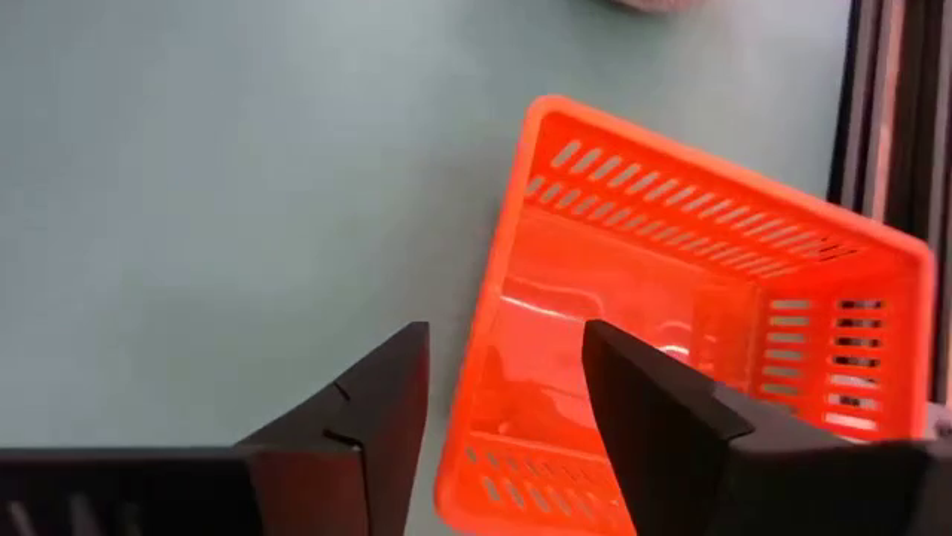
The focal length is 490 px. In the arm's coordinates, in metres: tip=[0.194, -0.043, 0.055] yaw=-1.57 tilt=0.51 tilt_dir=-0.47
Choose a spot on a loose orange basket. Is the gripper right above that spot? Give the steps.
Loose orange basket: pixel (677, 335)
Where the gripper would land: (457, 332)
Offset right in the picture: about 0.083 m
Offset up in the picture: about -0.002 m
Picture right, in the arm's axes = (cos(yaw), sin(yaw)) = (cos(-1.57), sin(-1.57)) = (0.001, -1.000)
Picture up, in the arm's axes = (-sin(yaw), cos(yaw)) = (1.000, 0.001)
Move = offset right * picture right + offset up * picture up = 0.083 * (0.001, -1.000) + (-0.002) * (1.000, 0.001) = (-0.002, -0.083) m
New position = tip + move = (0.194, -0.043) + (-0.002, -0.083) = (0.192, -0.126) m
Length of the move = sqrt((-0.002)^2 + (-0.083)^2) = 0.083 m
Lined up (within 0.02 m)? 0.083 >= 0.02, so no
